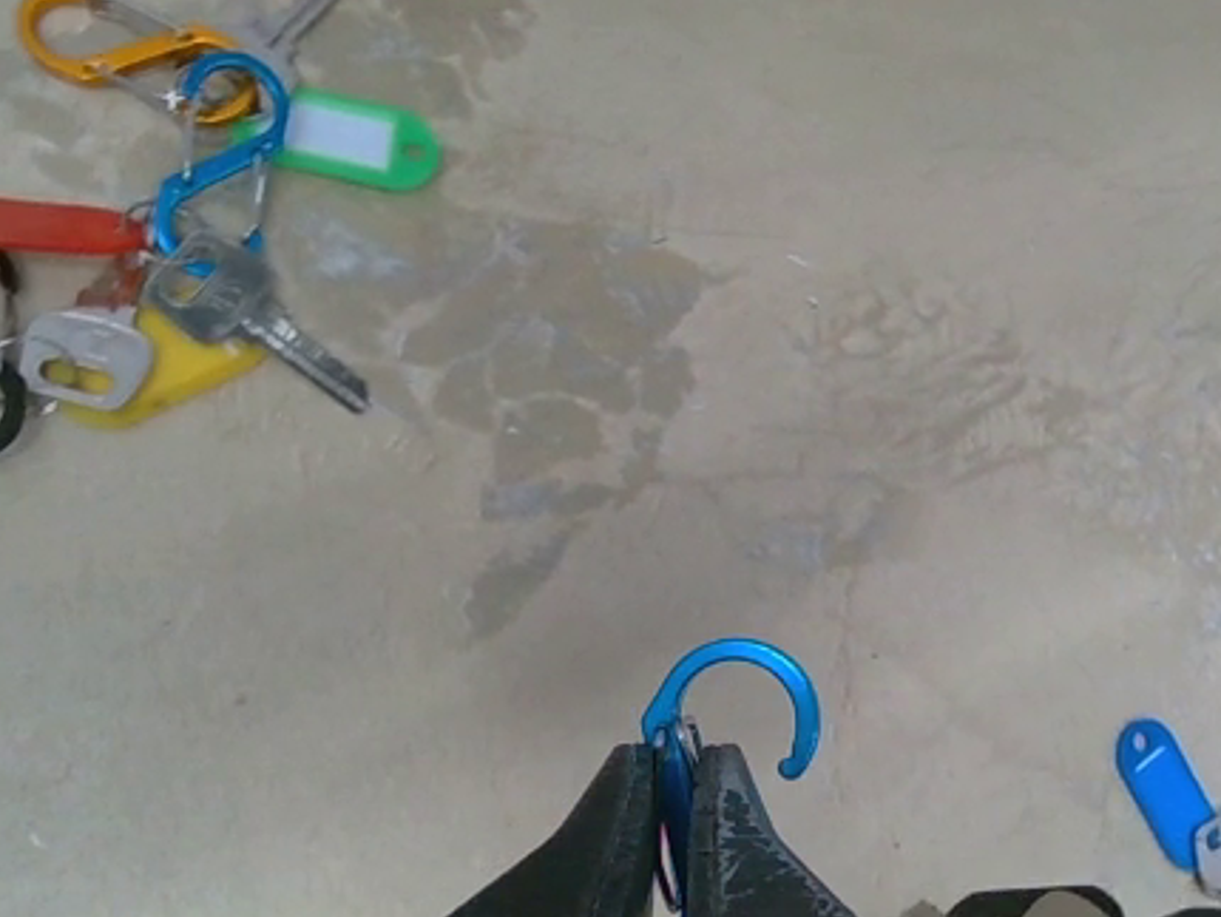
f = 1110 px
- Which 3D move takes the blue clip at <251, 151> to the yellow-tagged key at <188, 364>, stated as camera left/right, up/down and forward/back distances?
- left 0.011 meters, then down 0.050 meters, then back 0.006 meters
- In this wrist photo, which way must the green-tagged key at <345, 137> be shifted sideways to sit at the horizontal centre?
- right
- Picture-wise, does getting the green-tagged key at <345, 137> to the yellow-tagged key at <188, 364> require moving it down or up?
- down
